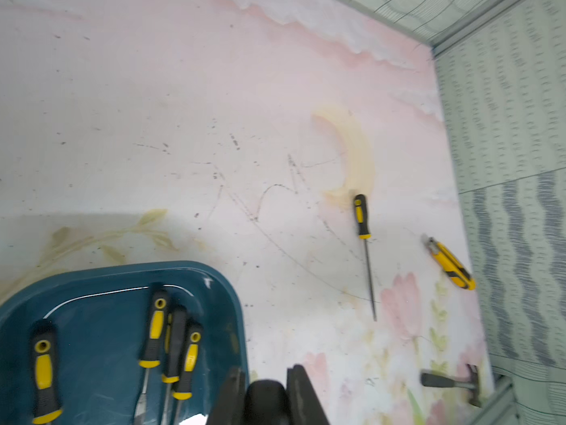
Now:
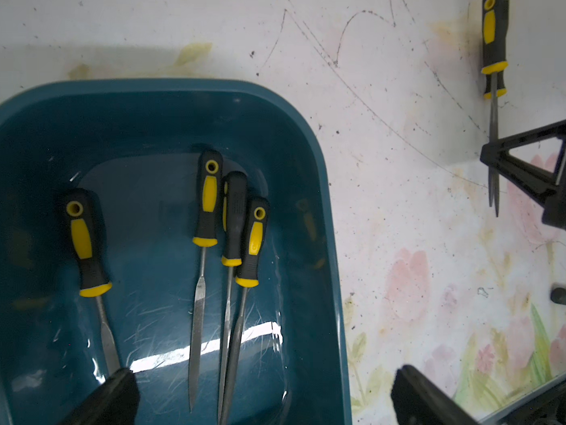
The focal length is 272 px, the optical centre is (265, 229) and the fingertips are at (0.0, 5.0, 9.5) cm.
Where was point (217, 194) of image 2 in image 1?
[162, 323]
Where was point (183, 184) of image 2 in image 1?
[135, 314]
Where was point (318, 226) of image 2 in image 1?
[238, 344]
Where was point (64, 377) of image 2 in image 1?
out of view
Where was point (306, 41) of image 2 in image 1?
[236, 205]
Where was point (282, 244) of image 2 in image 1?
[212, 359]
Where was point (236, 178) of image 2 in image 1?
[179, 311]
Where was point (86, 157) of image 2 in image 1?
[59, 298]
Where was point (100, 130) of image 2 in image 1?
[78, 285]
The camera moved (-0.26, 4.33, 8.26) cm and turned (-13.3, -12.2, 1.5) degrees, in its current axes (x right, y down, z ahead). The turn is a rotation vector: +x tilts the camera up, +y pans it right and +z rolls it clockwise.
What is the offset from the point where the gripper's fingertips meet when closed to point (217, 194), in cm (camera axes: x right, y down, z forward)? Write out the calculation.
Same point in image 1: (162, 323)
Lens distortion: small, but non-square pixels can throw off triangulation
Estimated depth ≈ 18.5 cm
Right of the camera ≈ -3.3 cm
Down from the camera ≈ -2.2 cm
Offset = (right, down, depth) − fingertips = (-3.3, -2.2, 18.5) − (0.0, 5.0, 9.5) = (-3.3, -7.2, 9.0) cm
Between the fingers? no
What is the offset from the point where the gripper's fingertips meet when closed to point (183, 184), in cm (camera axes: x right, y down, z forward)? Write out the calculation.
Same point in image 1: (135, 314)
Lens distortion: small, but non-square pixels can throw off triangulation
Estimated depth ≈ 19.0 cm
Right of the camera ≈ -5.8 cm
Down from the camera ≈ -2.9 cm
Offset = (right, down, depth) − fingertips = (-5.8, -2.9, 19.0) − (0.0, 5.0, 9.5) = (-5.8, -7.9, 9.5) cm
Between the fingers? no
